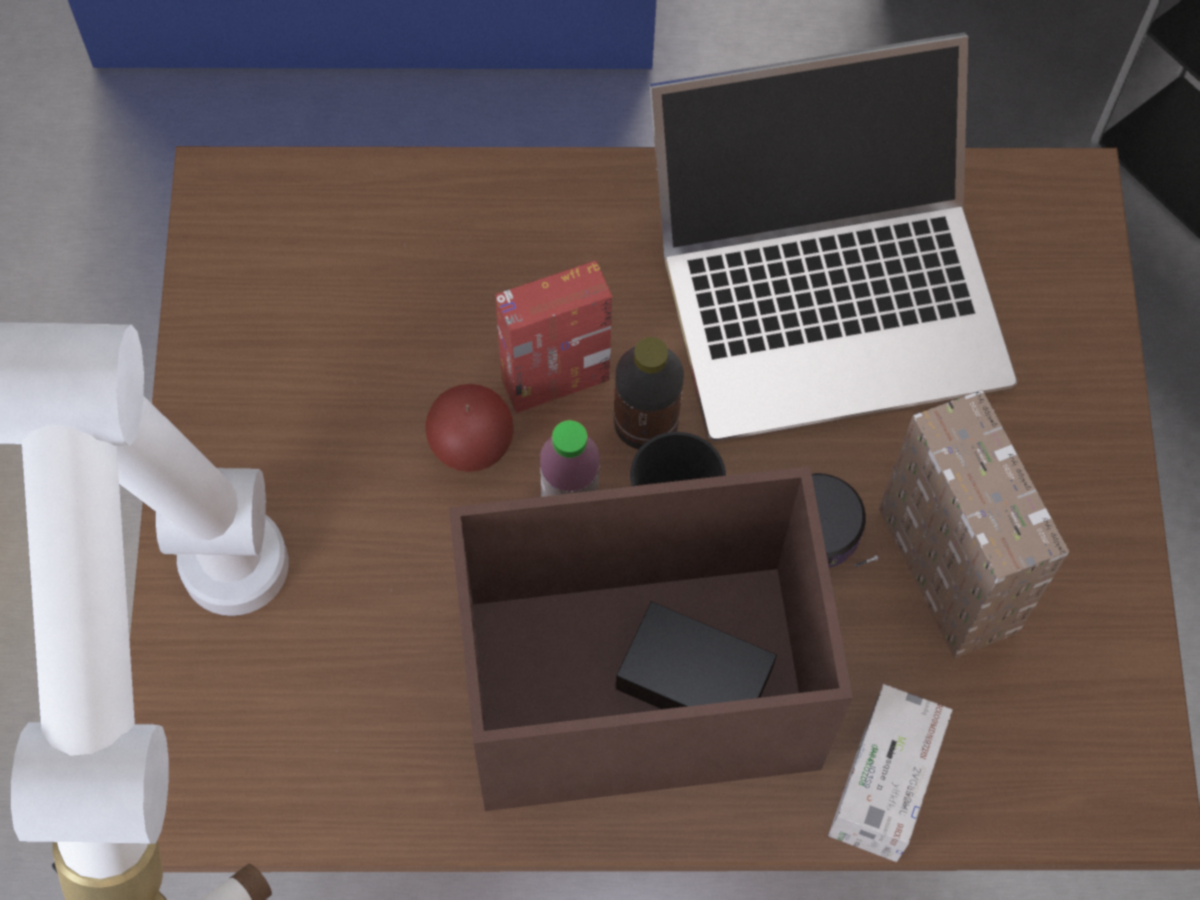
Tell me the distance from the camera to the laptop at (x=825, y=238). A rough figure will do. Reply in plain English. Estimated at 2.0 m.
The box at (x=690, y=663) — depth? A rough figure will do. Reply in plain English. Somewhere near 1.8 m.
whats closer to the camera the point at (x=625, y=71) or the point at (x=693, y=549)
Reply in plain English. The nearer one is the point at (x=693, y=549).
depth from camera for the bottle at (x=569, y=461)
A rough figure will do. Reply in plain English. Looks like 1.8 m.
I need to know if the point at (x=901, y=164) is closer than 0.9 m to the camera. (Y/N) N
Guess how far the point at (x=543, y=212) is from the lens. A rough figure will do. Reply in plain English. 2.0 m, roughly.
